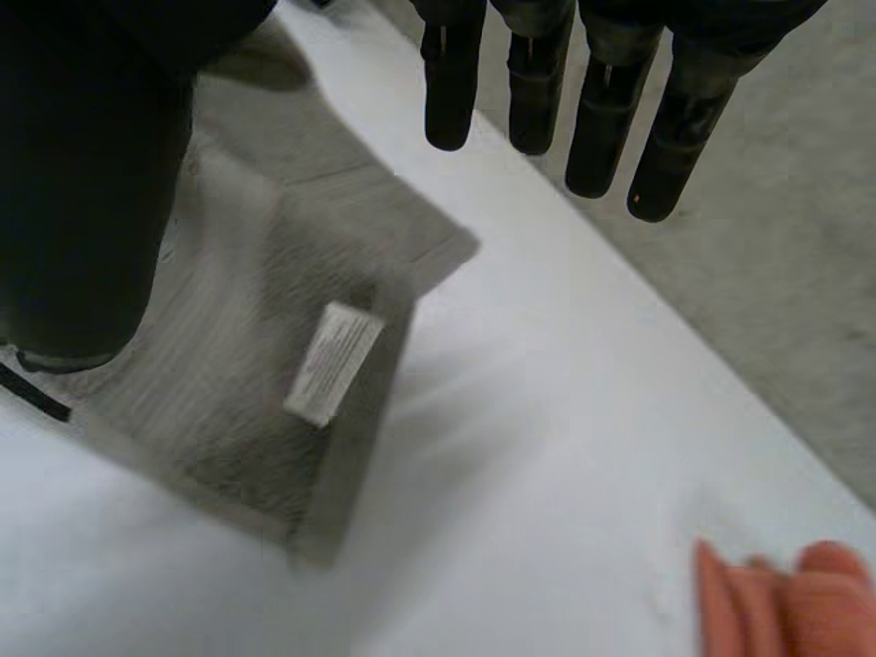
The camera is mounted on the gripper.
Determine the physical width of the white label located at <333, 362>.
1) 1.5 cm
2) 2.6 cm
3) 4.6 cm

2) 2.6 cm

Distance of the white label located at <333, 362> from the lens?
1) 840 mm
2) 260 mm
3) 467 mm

2) 260 mm

